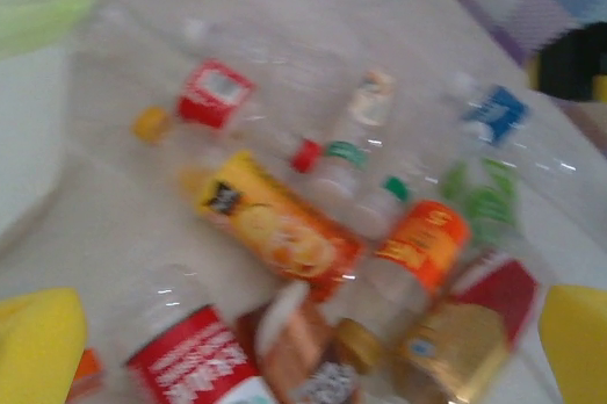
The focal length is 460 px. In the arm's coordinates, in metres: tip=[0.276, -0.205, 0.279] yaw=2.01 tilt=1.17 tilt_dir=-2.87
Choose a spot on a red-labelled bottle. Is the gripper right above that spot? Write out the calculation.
Red-labelled bottle: at (193, 359)
Going straight down, the gripper lands: below the image
Error right in the image ~ 0.004 m
Error up in the image ~ 0.035 m
Image right, in the arm's axes = (cos(yaw), sin(yaw)) = (cos(2.01), sin(2.01)) = (-0.425, 0.905)
Image up, in the arm's axes = (-sin(yaw), cos(yaw)) = (-0.905, -0.425)
Move = error right * image right + error up * image up = 0.004 * (-0.425, 0.905) + 0.035 * (-0.905, -0.425) = (-0.033, -0.011) m
Goal = tip + move = (0.276, -0.205) + (-0.033, -0.011) = (0.243, -0.216) m
Distance to move = sqrt((-0.033)**2 + (-0.011)**2) = 0.035 m
Lined up (within 0.02 m)? 0.035 >= 0.02, so no
